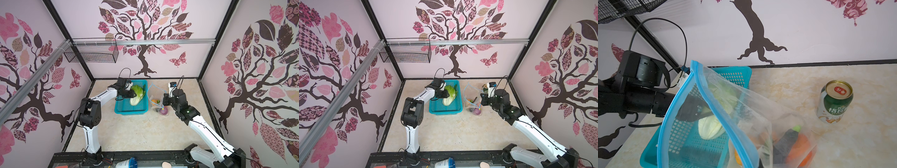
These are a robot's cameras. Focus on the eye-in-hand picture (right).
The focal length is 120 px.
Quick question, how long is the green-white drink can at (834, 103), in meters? 0.115 m
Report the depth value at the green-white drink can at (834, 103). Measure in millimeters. 271 mm
